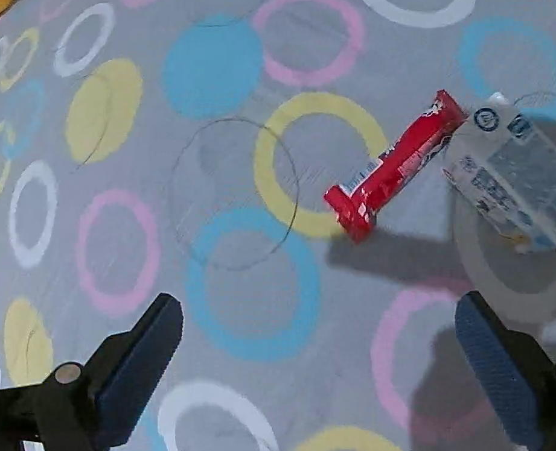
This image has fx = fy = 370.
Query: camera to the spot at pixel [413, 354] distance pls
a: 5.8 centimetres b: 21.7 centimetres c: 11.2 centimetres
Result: b
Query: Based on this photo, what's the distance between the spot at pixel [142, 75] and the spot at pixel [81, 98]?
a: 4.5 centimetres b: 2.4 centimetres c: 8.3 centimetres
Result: c
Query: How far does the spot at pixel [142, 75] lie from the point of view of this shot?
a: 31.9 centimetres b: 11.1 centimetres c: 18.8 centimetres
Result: a
